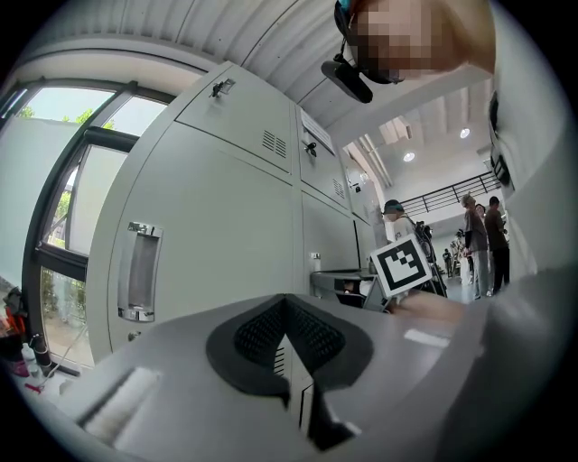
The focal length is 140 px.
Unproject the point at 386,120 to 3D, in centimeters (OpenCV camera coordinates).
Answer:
(111.1, -123.0, 107.4)

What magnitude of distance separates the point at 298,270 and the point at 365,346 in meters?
0.211

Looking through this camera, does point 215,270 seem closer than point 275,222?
Yes

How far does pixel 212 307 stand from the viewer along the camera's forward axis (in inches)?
5.67

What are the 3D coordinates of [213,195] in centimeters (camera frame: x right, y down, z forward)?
(-10.6, -4.9, 17.8)

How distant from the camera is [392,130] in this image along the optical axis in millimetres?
3034

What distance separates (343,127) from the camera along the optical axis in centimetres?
135.6

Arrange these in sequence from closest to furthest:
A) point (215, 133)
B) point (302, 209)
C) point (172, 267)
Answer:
point (172, 267), point (215, 133), point (302, 209)

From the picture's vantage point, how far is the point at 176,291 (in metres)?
0.122

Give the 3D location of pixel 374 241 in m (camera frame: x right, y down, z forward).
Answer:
(0.454, 0.061, 0.643)

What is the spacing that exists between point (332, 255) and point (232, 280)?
10.09 inches

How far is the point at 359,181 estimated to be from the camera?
2.403ft

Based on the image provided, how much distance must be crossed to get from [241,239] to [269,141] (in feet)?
0.793

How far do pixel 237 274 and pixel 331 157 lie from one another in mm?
565

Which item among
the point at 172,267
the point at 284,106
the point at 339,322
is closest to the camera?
the point at 339,322

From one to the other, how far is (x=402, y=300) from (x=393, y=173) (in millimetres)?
6548

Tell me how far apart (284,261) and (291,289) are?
5.2 centimetres

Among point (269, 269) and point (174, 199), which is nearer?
point (174, 199)

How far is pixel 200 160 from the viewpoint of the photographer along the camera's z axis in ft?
0.566

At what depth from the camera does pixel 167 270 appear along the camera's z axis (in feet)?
0.398

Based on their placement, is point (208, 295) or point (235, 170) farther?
point (235, 170)

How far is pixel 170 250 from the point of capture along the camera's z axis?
12.8 centimetres

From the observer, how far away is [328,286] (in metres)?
0.222
